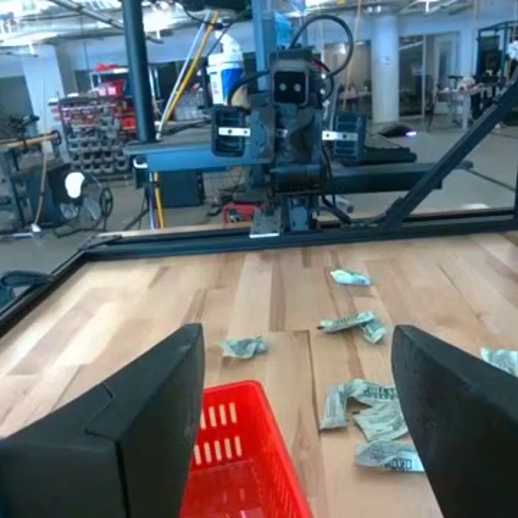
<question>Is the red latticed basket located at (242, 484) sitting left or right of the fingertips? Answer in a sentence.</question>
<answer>Compared with the jaws, the red latticed basket located at (242, 484) is off to the left.</answer>
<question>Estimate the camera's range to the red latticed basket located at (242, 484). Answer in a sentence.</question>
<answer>The red latticed basket located at (242, 484) is at a depth of 266 mm.</answer>
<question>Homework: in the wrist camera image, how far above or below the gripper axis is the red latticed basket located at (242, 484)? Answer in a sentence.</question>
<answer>On the wrist cam picture, the red latticed basket located at (242, 484) is away from where the fingers aim, vertically, by 154 mm down.</answer>
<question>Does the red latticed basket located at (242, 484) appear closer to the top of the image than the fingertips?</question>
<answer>No.</answer>
